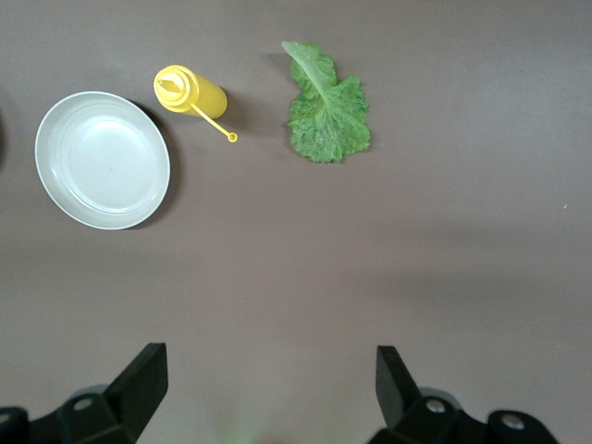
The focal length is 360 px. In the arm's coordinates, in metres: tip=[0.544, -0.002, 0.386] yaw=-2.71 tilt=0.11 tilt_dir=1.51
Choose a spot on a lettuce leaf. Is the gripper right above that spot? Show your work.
Lettuce leaf: at (329, 110)
Spot straight below the gripper: (301, 209)
Offset right in the picture ≈ 0.040 m
Offset up in the picture ≈ 0.140 m
Picture right, in the arm's axes = (cos(yaw), sin(yaw)) = (cos(-2.71), sin(-2.71)) = (-0.908, -0.418)
Picture up, in the arm's axes = (-sin(yaw), cos(yaw)) = (0.418, -0.908)
Move = offset right * picture right + offset up * picture up = 0.040 * (-0.908, -0.418) + 0.140 * (0.418, -0.908) = (0.022, -0.144) m
Goal = tip + move = (0.544, -0.002) + (0.022, -0.144) = (0.566, -0.146) m
Length of the move = sqrt(0.022^2 + (-0.144)^2) = 0.146 m
Lined up (within 0.02 m)? 0.146 >= 0.02, so no
